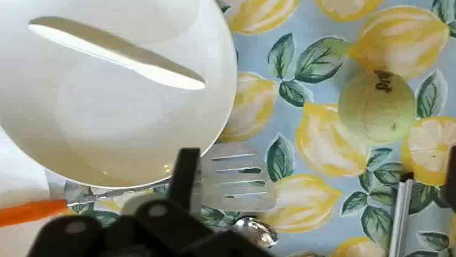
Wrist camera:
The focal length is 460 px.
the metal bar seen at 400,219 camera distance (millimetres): 480
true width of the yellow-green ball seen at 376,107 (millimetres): 68
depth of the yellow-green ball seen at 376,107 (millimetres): 412
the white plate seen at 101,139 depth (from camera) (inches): 17.5
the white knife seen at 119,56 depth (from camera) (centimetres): 41.3
